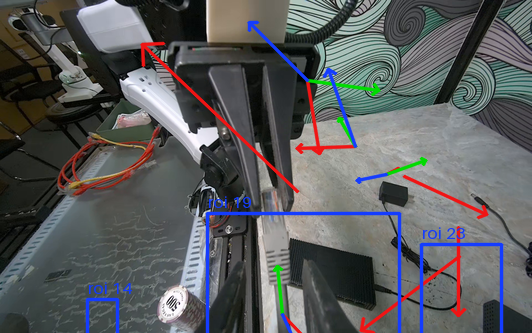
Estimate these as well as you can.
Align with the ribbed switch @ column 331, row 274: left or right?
Right
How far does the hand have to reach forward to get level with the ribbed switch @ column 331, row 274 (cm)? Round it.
13 cm
